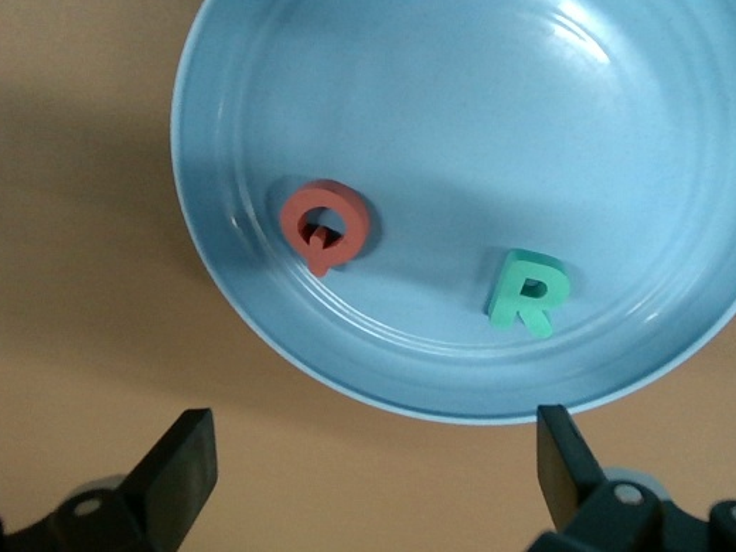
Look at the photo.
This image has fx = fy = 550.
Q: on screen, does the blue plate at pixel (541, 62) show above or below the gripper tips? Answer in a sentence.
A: In the frame, the blue plate at pixel (541, 62) is above the gripper tips.
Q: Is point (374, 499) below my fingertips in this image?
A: Yes.
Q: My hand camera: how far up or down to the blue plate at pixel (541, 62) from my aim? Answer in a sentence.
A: According to the wrist camera, the blue plate at pixel (541, 62) sits relative to the claw's center line at 4.2 inches up.
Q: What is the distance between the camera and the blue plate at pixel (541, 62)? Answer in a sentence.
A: The range from the camera to the blue plate at pixel (541, 62) is 6.9 inches.
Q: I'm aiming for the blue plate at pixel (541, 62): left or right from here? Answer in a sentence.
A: Measured against the claw, the blue plate at pixel (541, 62) lies right.
